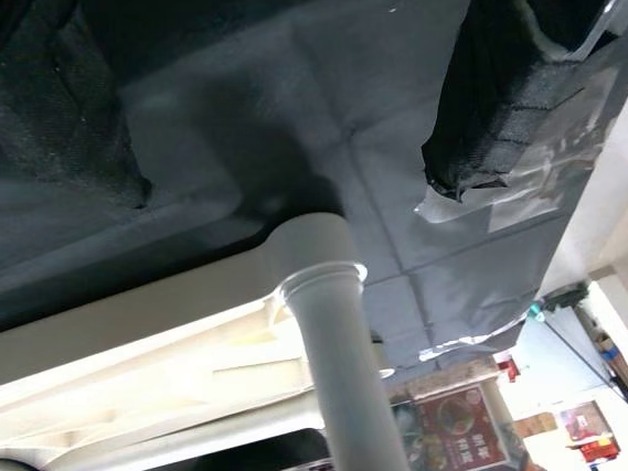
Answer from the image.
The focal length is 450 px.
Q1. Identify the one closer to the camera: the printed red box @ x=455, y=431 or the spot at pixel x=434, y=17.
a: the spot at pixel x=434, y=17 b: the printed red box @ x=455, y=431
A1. a

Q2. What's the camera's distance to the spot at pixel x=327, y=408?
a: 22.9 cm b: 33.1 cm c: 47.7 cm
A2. a

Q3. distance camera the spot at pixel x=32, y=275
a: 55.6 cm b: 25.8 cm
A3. b

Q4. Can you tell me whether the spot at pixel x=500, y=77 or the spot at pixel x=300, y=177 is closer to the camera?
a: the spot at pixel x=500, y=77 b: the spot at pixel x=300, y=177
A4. a

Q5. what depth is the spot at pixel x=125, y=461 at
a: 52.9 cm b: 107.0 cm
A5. a

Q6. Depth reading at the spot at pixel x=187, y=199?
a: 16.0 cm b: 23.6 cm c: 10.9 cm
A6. b

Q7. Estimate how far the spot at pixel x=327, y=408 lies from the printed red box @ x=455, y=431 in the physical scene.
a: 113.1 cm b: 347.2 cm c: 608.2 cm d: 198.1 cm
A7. a

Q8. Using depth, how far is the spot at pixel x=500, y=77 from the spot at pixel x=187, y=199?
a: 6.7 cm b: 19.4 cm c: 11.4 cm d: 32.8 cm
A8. b

